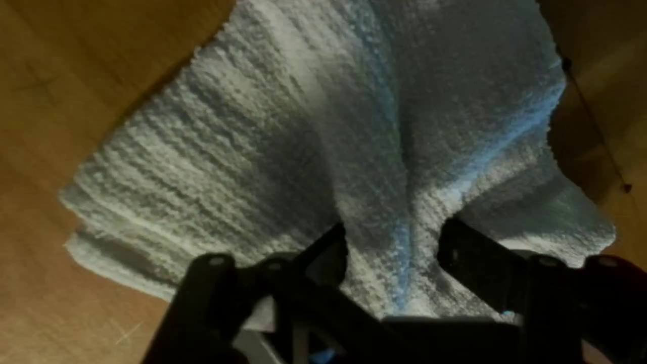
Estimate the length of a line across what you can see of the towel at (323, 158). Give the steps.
True span ≈ 18.0 cm
Opposite edges: (89, 158), (553, 158)
Span in pixels = 553 - 89 = 464 px
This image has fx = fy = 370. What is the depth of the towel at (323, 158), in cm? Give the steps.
Distance = focal length × true span / span in pixels = 370 × 18.0 / 464 = 14.4 cm
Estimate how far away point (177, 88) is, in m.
0.13
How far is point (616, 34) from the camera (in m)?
0.15
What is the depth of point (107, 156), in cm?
13.4
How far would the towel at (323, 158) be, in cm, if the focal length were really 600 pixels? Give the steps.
Distance = focal length × true span / span in pixels = 600 × 18.0 / 464 = 23.3 cm
